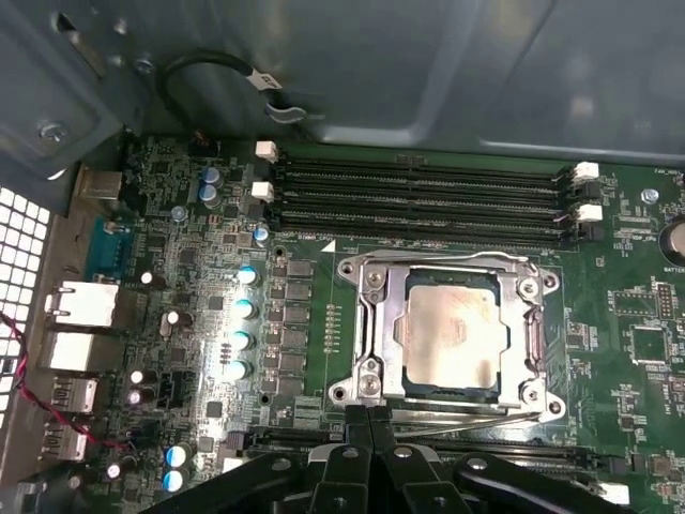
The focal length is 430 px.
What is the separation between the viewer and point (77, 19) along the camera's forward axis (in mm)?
127

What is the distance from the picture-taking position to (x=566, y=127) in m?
0.189

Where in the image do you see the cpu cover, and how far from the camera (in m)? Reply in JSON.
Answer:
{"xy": [536, 331], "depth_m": 0.185}

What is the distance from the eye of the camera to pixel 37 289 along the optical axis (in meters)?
0.158

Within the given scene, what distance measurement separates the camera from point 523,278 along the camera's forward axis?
0.626ft

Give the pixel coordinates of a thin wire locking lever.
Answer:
(450, 258)

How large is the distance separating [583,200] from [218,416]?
7.38 inches

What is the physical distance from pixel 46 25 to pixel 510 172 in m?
0.189

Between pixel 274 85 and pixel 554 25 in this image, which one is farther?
pixel 274 85

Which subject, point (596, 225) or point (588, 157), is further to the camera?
point (588, 157)

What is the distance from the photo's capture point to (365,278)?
191 millimetres

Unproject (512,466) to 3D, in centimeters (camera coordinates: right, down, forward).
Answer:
(4.3, 5.1, 10.4)

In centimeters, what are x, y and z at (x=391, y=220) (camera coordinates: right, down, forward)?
(2.4, -2.0, 20.2)

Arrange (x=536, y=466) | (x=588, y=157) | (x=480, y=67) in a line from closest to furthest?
1. (x=480, y=67)
2. (x=536, y=466)
3. (x=588, y=157)

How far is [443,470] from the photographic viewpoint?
0.341 ft

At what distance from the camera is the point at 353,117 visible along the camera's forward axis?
197 mm

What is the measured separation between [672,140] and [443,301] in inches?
5.11

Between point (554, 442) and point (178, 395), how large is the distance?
0.163 m

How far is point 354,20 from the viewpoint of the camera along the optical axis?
0.140 metres
